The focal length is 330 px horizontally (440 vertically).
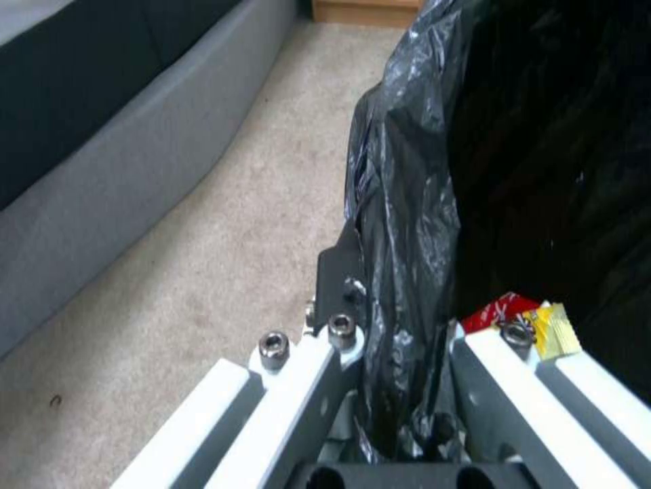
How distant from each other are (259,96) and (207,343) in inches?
23.04

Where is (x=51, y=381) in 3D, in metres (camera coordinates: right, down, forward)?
(-0.420, 0.153, 0.497)

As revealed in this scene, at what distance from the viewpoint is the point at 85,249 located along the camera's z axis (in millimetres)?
558

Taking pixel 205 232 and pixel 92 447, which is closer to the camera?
pixel 92 447

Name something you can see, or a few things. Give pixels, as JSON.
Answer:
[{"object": "black liner", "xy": [407, 271]}]

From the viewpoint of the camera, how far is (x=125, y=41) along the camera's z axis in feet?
1.773

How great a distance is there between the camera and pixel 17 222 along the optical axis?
0.466 metres

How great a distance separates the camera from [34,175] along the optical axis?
451 mm

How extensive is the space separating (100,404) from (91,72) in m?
0.373

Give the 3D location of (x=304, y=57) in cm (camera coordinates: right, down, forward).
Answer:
(-6.2, -43.9, 100.8)

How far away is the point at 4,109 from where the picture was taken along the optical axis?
412mm

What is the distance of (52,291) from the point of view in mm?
542

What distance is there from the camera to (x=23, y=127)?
0.432 m

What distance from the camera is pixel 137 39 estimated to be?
55.9 cm

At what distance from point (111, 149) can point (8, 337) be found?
0.275 meters

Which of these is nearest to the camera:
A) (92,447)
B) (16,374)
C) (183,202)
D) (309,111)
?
(92,447)

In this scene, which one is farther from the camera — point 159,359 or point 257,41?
point 257,41

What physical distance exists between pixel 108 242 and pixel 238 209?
0.760 ft
